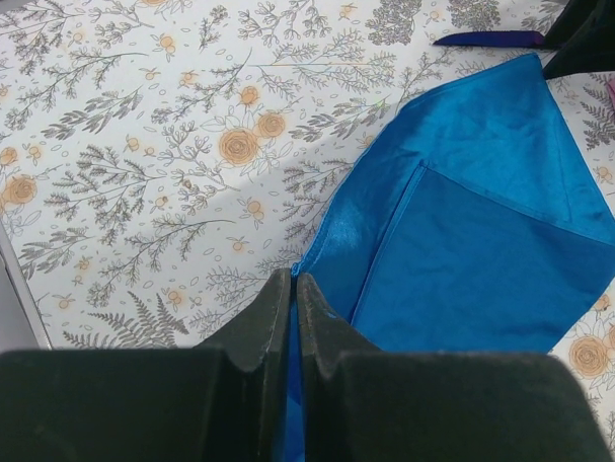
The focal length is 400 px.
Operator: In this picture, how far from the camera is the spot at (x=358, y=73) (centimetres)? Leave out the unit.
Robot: 42.4
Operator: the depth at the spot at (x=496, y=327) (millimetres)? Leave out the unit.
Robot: 394
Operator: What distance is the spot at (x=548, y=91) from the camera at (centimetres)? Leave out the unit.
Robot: 43.2
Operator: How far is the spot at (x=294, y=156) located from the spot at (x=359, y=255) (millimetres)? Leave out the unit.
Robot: 120
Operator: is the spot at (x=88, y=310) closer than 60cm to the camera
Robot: Yes
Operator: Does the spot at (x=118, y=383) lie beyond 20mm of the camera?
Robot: Yes
